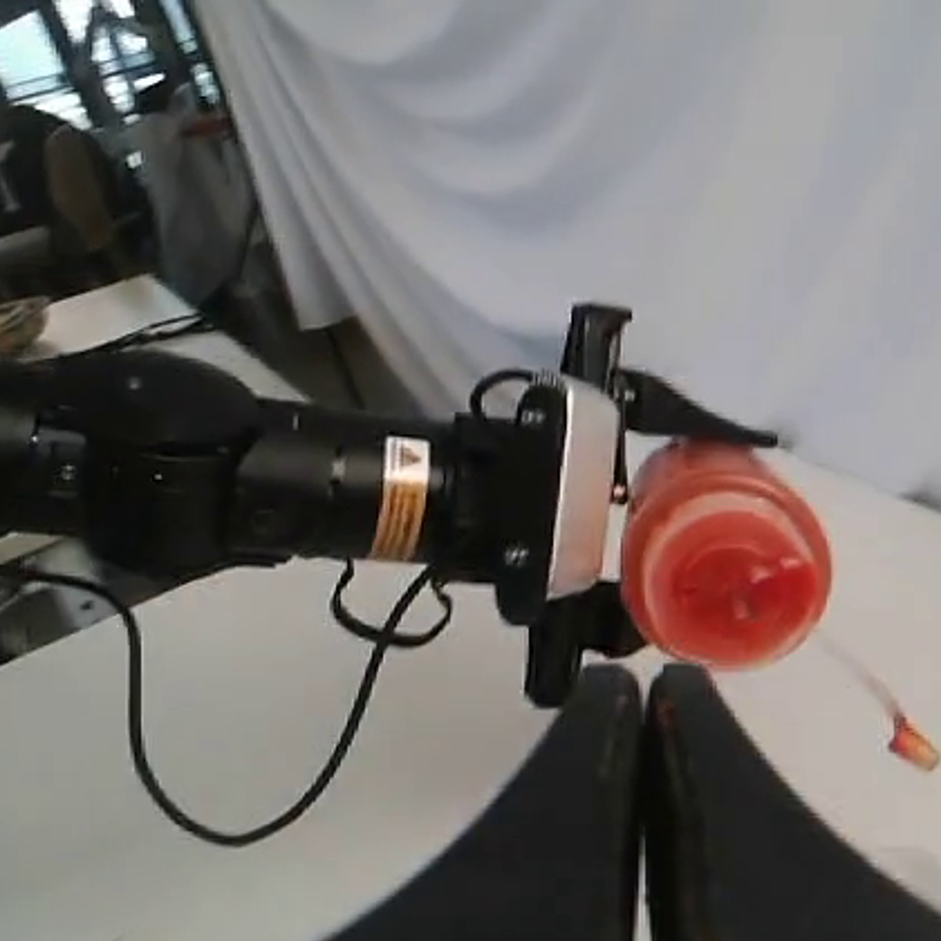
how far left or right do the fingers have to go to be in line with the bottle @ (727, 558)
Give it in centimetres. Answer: 3.2 cm to the right
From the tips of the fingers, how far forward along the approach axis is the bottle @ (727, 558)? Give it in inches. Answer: approx. 8.3 in
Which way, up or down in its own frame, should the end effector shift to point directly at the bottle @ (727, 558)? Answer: down
